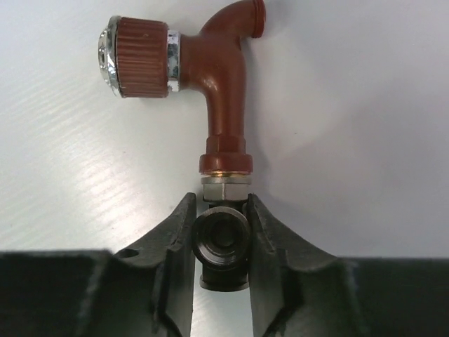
Width across the ribbed side knob located at column 141, row 52, please. 0.9 in.
Compute the depth of the ribbed side knob located at column 141, row 52 in camera coordinates. 5.0 in.
Do you know how wide the grey metal fitting located at column 219, row 189 is? 0.5 in.
Can you estimate how long the grey metal fitting located at column 219, row 189 is? 0.9 in.
How far away from the viewer does the grey metal fitting located at column 219, row 189 sit? 5.2 in.
